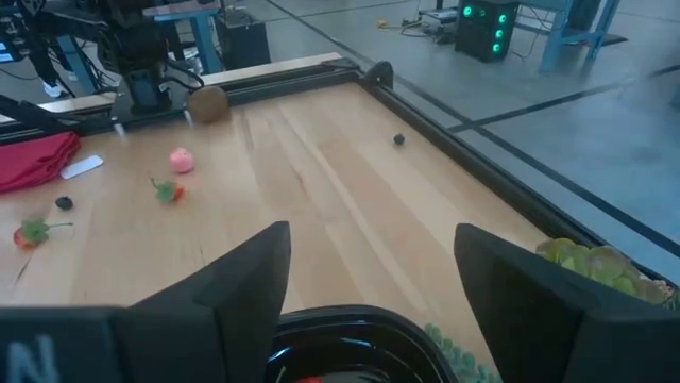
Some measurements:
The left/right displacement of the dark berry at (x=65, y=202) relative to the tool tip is 334 mm to the left.
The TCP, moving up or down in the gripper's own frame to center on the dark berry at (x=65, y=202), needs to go 101 mm down.
